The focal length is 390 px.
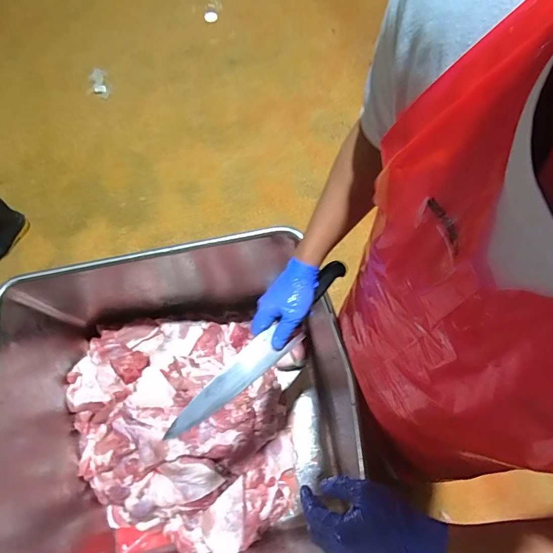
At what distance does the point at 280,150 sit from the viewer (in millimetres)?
1666

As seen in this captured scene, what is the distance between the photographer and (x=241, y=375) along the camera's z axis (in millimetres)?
570

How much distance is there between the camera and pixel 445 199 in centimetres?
24.7

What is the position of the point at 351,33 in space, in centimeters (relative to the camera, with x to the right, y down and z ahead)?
(31.7, -103.5, 165.7)

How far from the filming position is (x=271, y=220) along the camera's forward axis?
1.559 m

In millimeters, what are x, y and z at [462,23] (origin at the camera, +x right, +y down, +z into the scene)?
(105, -143, 220)

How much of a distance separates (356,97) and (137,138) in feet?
3.262

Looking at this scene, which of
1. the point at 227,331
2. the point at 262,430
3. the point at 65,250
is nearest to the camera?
the point at 262,430

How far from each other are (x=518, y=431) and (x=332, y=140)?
1563 millimetres

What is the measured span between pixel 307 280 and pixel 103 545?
0.977 metres

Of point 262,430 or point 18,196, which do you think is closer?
point 262,430

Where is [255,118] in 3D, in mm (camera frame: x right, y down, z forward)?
(-94, -712, 1751)

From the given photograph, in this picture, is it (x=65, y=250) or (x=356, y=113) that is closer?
(x=65, y=250)

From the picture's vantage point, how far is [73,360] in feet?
3.441

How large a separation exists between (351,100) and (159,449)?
1569mm

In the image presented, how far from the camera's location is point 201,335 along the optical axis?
108.4cm

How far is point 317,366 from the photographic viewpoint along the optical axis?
40.98 inches

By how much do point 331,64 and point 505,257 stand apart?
1.690 metres

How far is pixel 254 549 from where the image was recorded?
909mm

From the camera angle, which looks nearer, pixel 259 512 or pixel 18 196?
pixel 259 512

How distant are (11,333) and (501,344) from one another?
3.104 ft

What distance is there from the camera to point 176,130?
1.737m

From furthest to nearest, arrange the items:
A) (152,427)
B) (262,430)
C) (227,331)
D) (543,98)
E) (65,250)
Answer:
(65,250) > (227,331) > (262,430) > (152,427) > (543,98)
